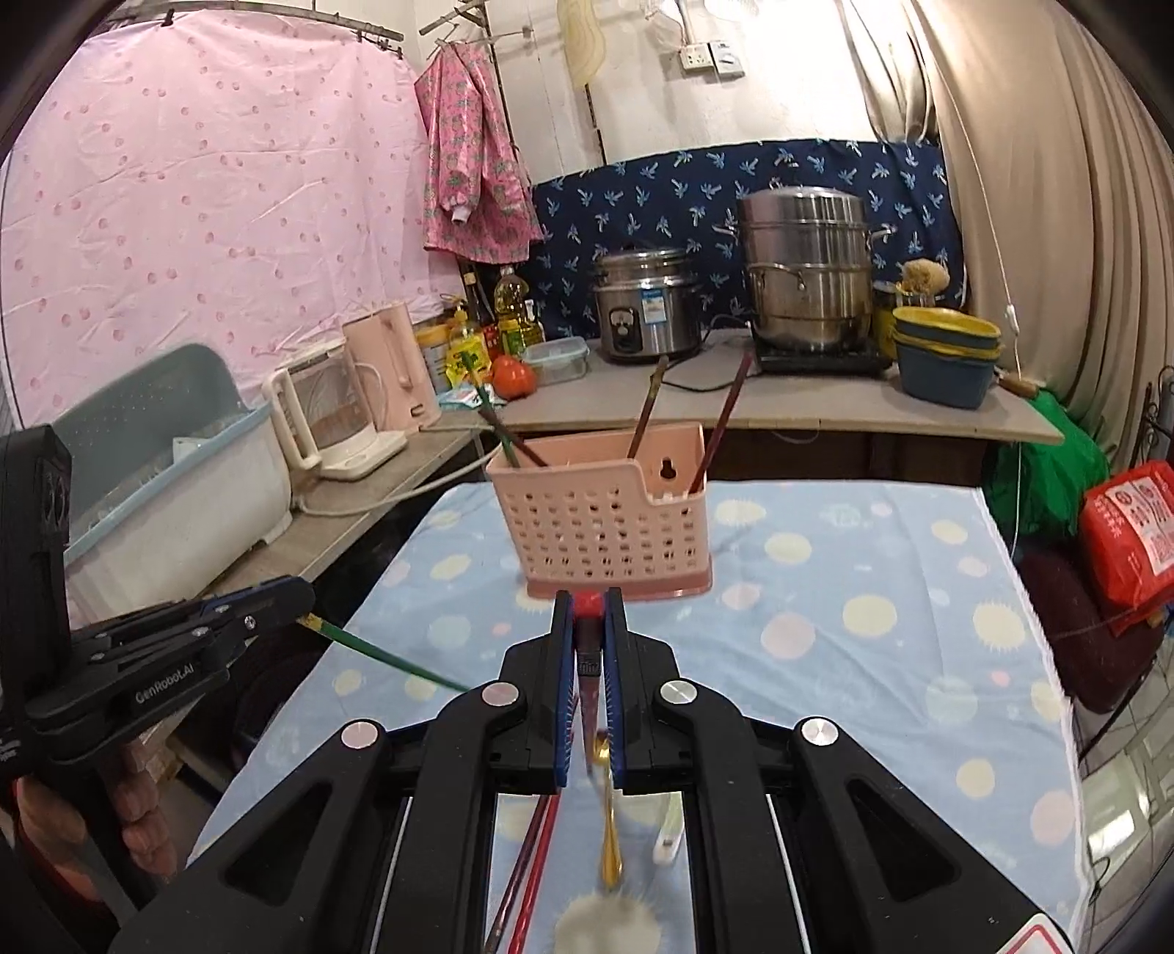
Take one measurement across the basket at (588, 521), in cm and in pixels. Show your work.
Actual size: about 17.8 cm
Opposite edges: (508, 527), (705, 507)
Size in pixels = sqrt((705 - 508)^2 + (527 - 507)^2) = 198 px
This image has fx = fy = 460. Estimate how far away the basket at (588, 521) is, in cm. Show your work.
Depth = focal length * actual size / size in pixels = 460 * 17.8 / 198 = 41.4 cm
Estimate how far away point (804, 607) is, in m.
0.363
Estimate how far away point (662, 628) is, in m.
0.383
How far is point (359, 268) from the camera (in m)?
0.906
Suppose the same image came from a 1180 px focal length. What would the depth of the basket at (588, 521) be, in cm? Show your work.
Depth = focal length * actual size / size in pixels = 1180 * 17.8 / 198 = 106.1 cm
